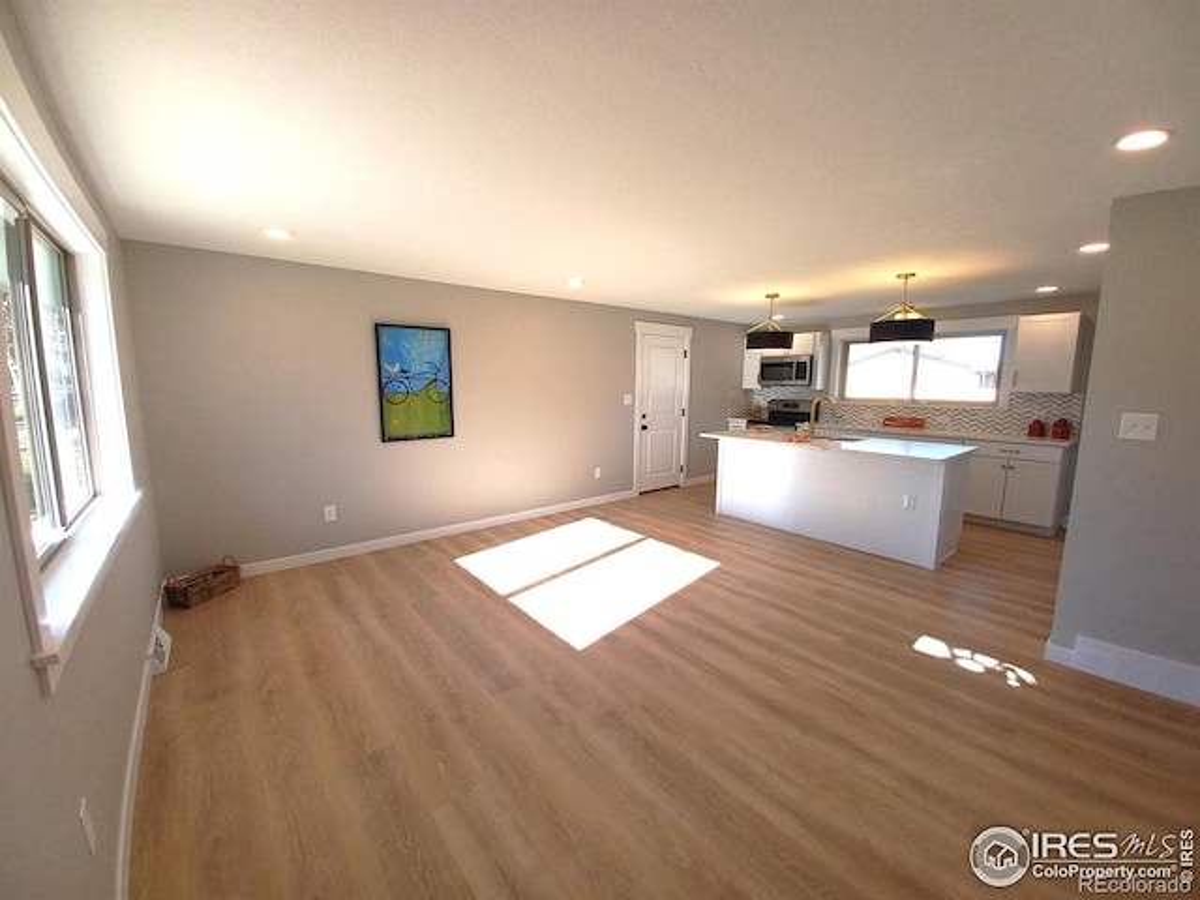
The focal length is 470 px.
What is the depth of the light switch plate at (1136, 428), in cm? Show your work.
Endpoints: (1118, 426), (1158, 426)
True size ≈ 18.8 cm
Size in pixels = 1158 − 1118 = 40 px
Distance = focal length × true size ÷ size in pixels = 470 × 18.8 ÷ 40 = 220.9 cm
